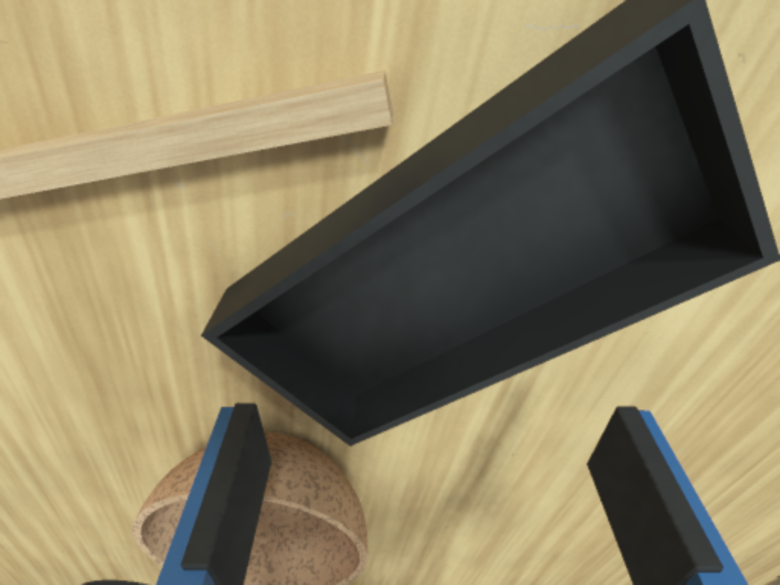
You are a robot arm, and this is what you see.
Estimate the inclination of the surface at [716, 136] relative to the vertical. 0°
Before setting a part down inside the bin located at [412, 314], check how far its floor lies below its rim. 1.9 centimeters
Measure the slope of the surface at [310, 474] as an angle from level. 73°
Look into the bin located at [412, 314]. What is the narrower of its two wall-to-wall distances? 6.0 centimeters
